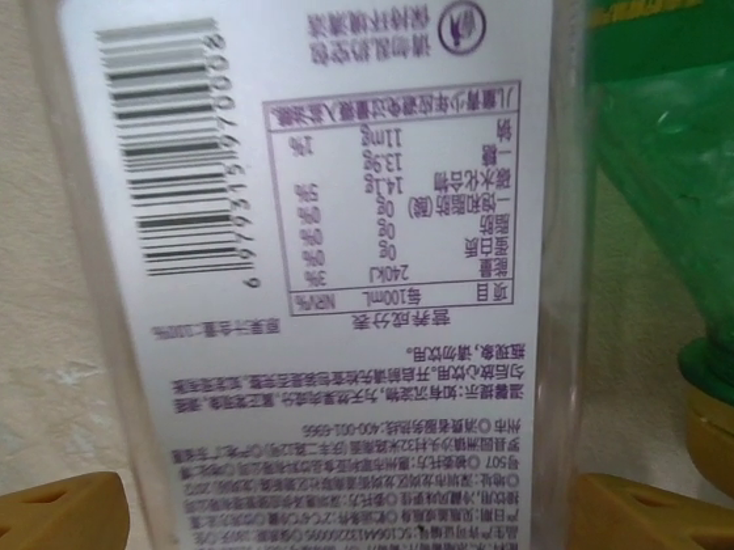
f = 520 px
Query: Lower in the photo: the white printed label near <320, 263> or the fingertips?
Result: The fingertips.
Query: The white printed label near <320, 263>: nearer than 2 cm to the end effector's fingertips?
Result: No.
